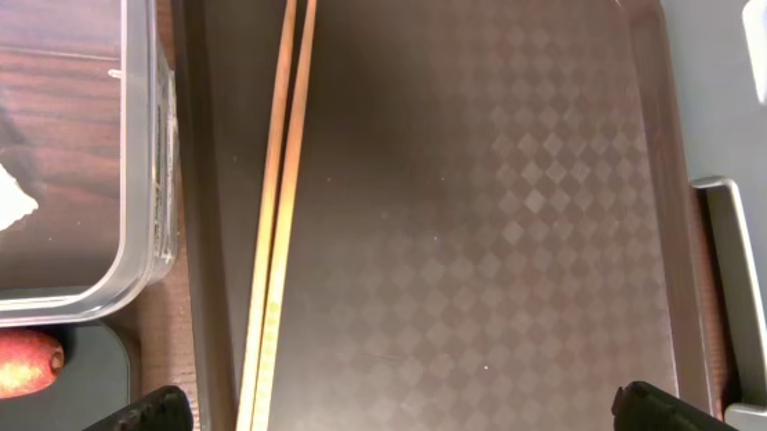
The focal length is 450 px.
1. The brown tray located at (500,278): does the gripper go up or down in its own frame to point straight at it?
down
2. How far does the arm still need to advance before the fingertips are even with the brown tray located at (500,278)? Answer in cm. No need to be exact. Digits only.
16
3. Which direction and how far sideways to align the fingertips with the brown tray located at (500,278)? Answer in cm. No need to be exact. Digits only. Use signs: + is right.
6
